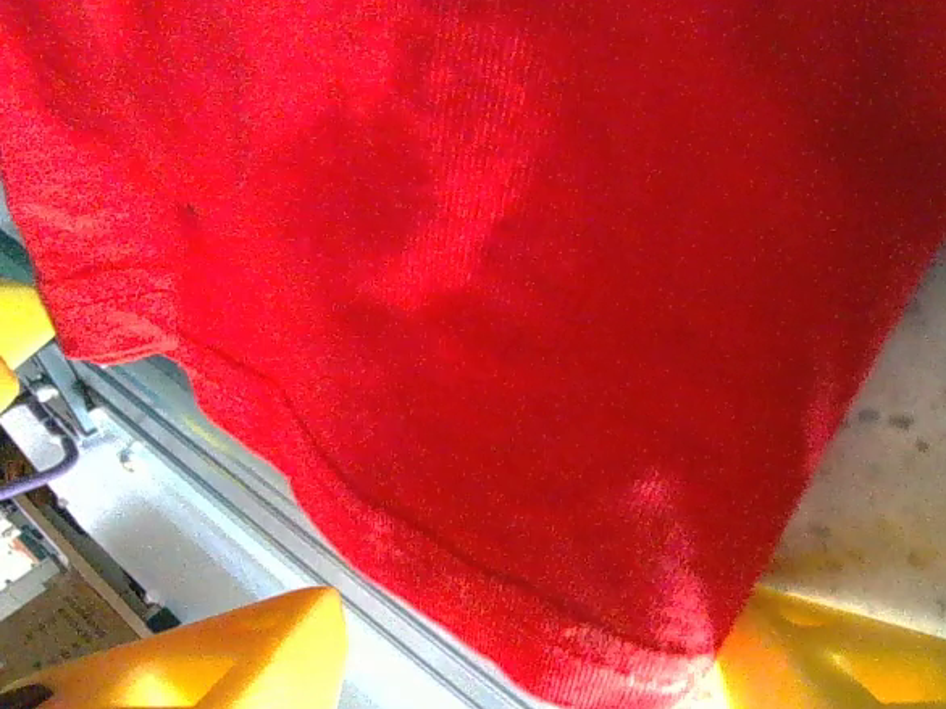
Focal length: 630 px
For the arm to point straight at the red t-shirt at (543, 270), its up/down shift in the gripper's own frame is 5.2 cm up.
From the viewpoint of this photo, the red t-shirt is 7.2 cm away.
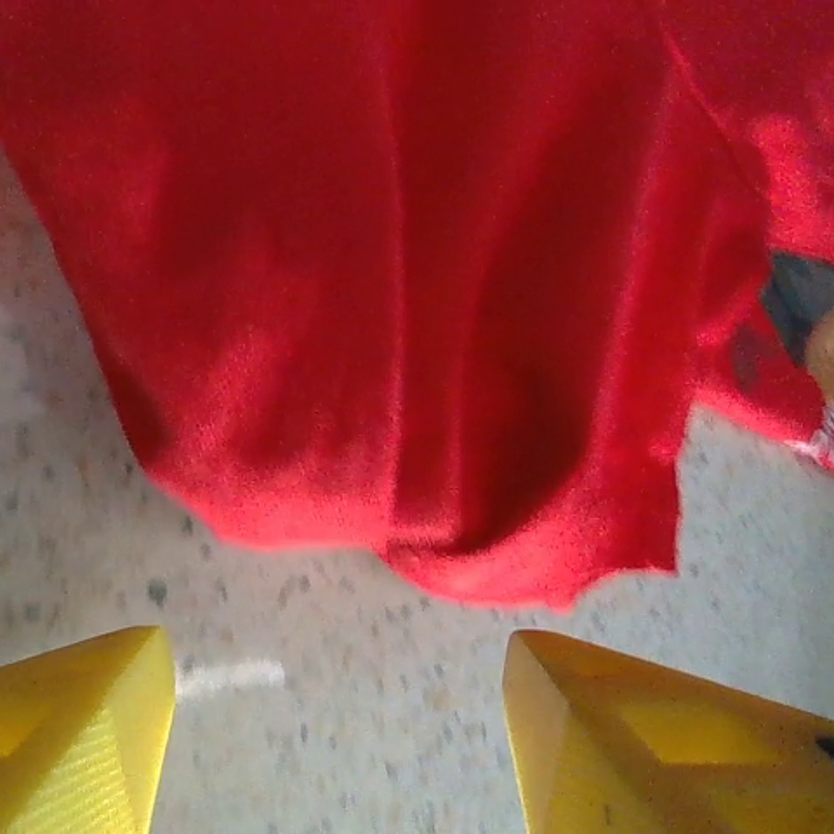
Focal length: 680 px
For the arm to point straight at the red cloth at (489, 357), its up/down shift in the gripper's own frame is 2.9 cm up.
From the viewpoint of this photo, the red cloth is 11.6 cm away.
